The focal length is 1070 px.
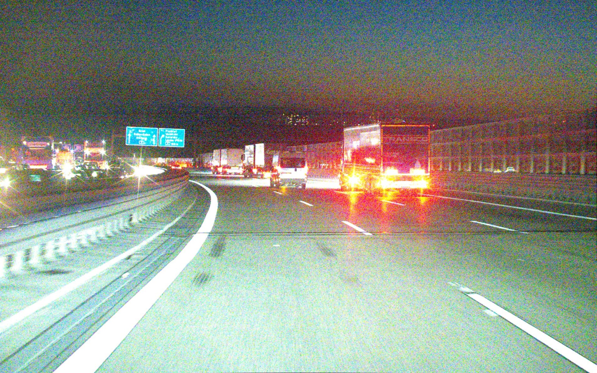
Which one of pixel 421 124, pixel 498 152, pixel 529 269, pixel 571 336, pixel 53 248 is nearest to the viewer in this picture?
pixel 571 336

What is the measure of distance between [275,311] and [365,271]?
16.6 feet

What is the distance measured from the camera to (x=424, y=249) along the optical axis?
2135 centimetres

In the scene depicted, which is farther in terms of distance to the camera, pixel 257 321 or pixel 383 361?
pixel 257 321

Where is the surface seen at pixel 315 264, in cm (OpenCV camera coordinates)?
(32, 137, 1793)

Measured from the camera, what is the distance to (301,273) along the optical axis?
16498mm

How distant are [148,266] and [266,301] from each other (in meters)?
5.23

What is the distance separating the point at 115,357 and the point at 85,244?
29.8 ft

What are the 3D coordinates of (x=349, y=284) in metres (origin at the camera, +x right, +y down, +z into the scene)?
(0.74, 1.40, 14.76)

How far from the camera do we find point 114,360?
344 inches

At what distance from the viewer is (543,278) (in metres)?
15.6

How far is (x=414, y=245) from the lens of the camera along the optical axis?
889 inches

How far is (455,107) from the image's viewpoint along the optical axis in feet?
173

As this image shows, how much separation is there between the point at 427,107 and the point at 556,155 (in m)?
6.72

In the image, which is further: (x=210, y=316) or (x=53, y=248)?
(x=53, y=248)

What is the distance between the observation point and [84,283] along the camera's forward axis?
13.7m

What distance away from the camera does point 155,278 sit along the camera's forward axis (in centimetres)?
1559

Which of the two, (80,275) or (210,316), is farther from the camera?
(80,275)

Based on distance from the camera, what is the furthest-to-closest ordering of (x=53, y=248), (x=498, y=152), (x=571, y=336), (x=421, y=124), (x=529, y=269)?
(x=498, y=152) > (x=421, y=124) > (x=529, y=269) > (x=53, y=248) > (x=571, y=336)

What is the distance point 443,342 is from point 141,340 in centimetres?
276

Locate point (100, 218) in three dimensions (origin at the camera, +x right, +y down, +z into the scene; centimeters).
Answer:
(-320, 58, 1744)

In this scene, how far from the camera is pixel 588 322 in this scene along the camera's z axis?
35.6 ft

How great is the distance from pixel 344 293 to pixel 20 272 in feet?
13.7
